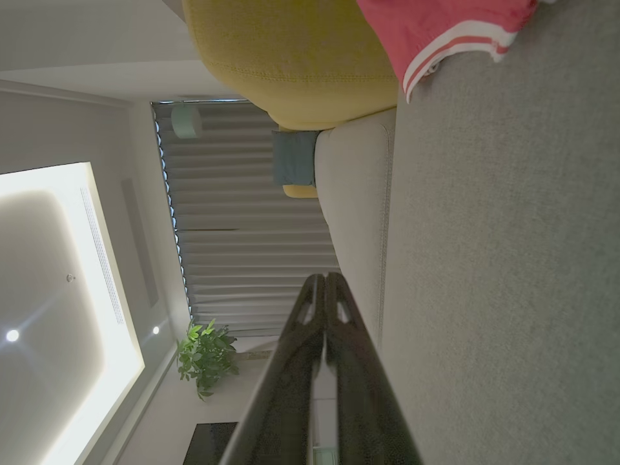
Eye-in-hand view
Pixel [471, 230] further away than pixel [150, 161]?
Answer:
no
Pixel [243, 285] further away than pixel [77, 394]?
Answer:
yes
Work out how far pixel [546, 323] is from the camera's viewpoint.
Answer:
Its depth is about 0.14 meters.
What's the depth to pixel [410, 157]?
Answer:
Approximately 0.32 meters.
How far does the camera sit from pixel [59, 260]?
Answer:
2.64 meters from the camera.
